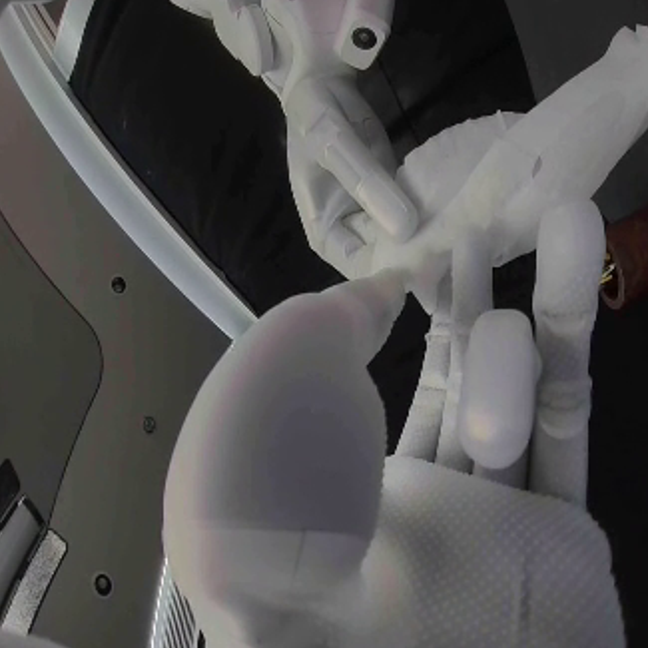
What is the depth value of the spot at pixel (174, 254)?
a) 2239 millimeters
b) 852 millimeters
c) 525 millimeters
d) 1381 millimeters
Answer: d)
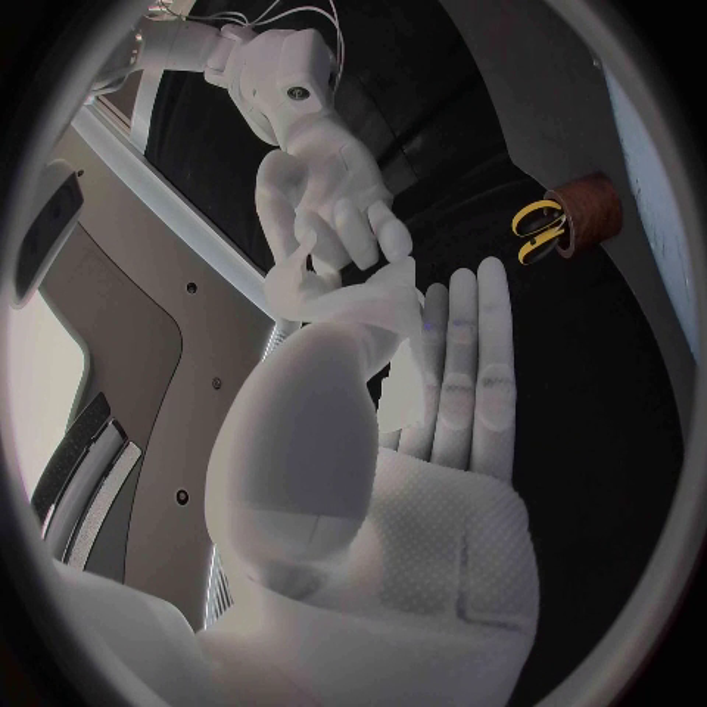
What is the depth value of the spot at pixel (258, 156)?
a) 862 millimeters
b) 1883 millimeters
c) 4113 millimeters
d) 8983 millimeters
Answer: a)
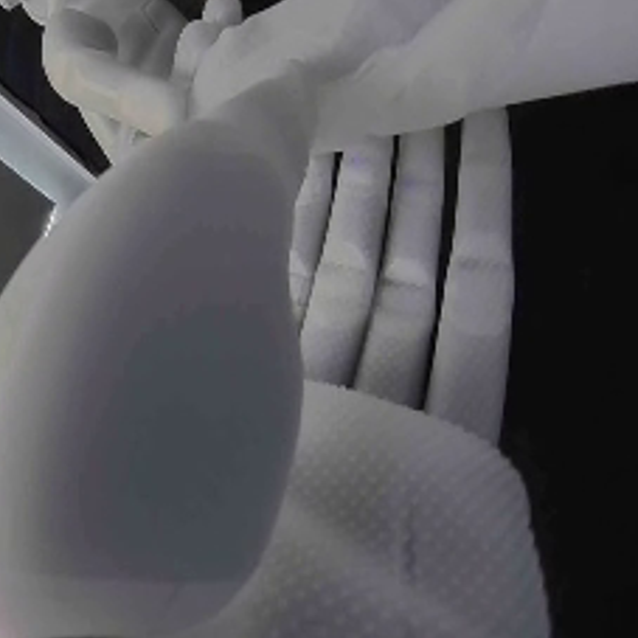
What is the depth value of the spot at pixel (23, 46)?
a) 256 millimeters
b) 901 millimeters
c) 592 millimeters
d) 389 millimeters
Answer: b)
